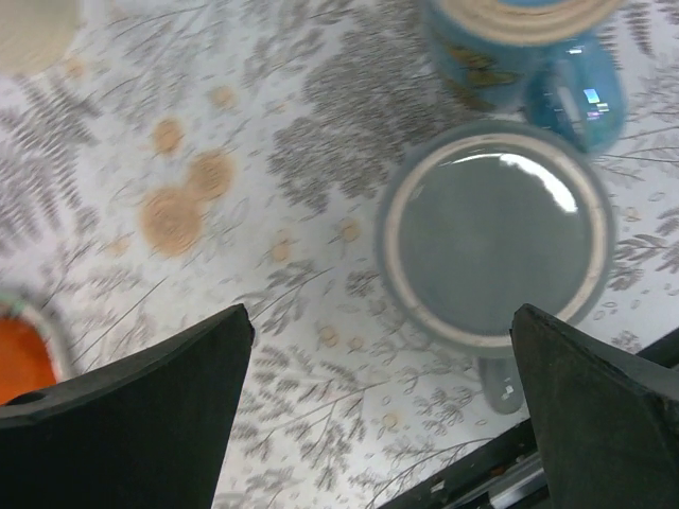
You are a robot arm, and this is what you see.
Query: Need depth of the spot at pixel (665, 388) from the camera.
A) 14.0 centimetres
B) 51.2 centimetres
C) 26.8 centimetres
D) 7.3 centimetres
Result: D
Query: I want to know how far the spot at pixel (511, 99) is from the camera.
A) 23.0 centimetres
B) 40.0 centimetres
C) 13.2 centimetres
Result: A
Query: What is the distance between the spot at pixel (70, 419) and the spot at pixel (607, 205), measured point to point?
A) 12.1 centimetres
B) 18.9 centimetres
Result: B
Query: how far is it the spot at pixel (665, 388) to the spot at pixel (628, 392)
(Unit: cm)
Result: 0.6 centimetres
